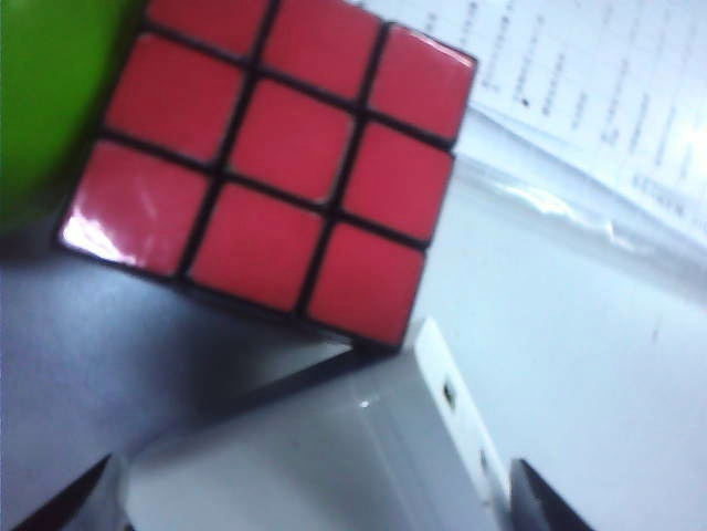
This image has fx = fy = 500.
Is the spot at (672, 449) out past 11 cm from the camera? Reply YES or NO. YES
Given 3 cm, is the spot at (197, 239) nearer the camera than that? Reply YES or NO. NO
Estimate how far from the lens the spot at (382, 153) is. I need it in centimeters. 8.1 cm
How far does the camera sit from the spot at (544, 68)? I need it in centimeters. 14.6 cm
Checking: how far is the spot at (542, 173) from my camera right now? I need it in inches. 5.9 in
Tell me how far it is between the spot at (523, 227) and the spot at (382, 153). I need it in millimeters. 84 mm
